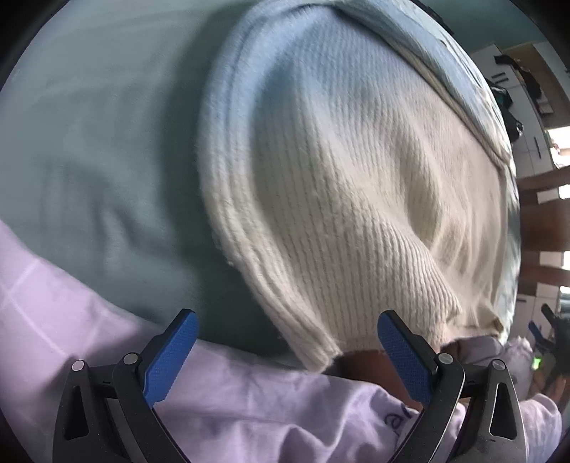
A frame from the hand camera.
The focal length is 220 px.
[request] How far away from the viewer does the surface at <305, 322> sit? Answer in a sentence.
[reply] Measured from the camera, the surface at <305, 322> is 5 in away.
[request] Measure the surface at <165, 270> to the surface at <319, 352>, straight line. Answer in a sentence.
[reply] Going straight from the surface at <165, 270> to the surface at <319, 352> covers 4 in.
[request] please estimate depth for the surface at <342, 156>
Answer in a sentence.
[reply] The camera is separated from the surface at <342, 156> by 5 in.
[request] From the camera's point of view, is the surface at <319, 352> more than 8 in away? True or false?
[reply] false
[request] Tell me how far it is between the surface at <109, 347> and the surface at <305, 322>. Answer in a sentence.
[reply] Measured in 3D, the distance from the surface at <109, 347> to the surface at <305, 322> is 5 in.
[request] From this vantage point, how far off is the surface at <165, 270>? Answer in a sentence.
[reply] The range from the camera to the surface at <165, 270> is 4 in.
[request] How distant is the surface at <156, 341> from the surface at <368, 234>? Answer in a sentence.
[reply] Measured point to point, the surface at <368, 234> and the surface at <156, 341> are 5 in apart.
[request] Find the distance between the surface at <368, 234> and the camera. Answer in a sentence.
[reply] Measured from the camera, the surface at <368, 234> is 5 in away.
